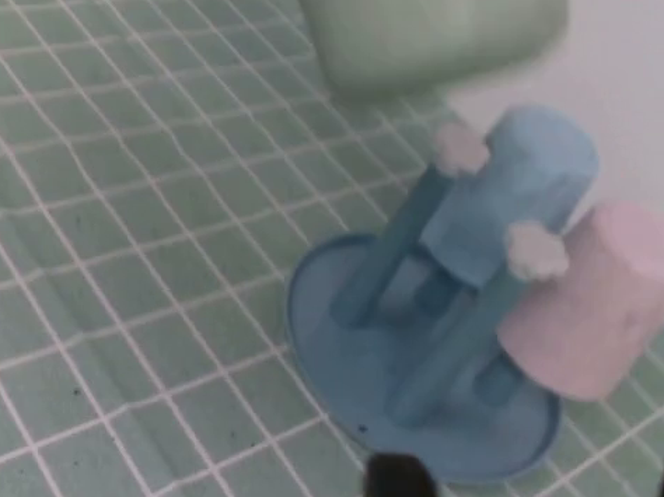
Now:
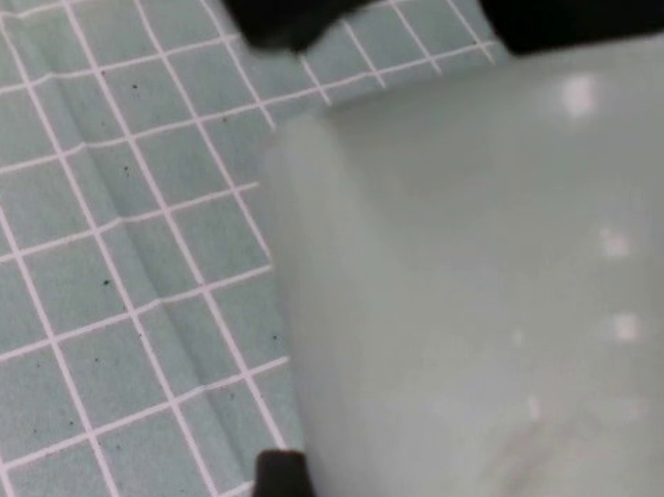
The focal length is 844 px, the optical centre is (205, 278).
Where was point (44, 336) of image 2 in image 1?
[23, 443]
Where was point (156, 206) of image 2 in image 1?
[112, 322]
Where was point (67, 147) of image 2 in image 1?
[25, 273]
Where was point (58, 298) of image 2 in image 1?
[32, 408]
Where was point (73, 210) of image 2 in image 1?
[38, 329]
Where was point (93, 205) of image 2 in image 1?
[55, 322]
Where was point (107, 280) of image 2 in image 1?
[76, 390]
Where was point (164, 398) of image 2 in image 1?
[143, 494]
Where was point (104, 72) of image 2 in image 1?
[50, 209]
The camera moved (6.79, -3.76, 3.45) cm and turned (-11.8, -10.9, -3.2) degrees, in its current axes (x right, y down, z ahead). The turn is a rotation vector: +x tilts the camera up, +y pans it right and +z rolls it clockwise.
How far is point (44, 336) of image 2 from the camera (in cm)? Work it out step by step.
In image 1: (23, 443)
Lens distortion: small
With the camera's turn undone = (23, 443) rotated by (11.8, 10.9, 3.2) degrees = (185, 259)
Disparity in x = 185 - 44 = 141 px
Pixels from centre = 185 - 205 = -20 px
Depth = (focal length * move right - pixels from centre * move ahead) / disparity = (844 * 6.79 - (-20) * 3.45) / 141 = (5730.76 - (-69)) / 141 = 5799.76 / 141 = 41.1 cm
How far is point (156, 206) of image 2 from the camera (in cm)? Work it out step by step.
In image 1: (112, 322)
Lens distortion: small
With the camera's turn undone = (112, 322) rotated by (11.8, 10.9, 3.2) degrees = (276, 146)
Disparity in x = 276 - 156 = 120 px
Pixels from centre = 276 - 205 = 71 px
Depth = (focal length * move right - pixels from centre * move ahead) / disparity = (844 * 6.79 - 71 * 3.45) / 120 = (5730.76 - 244.95) / 120 = 5485.81 / 120 = 45.7 cm
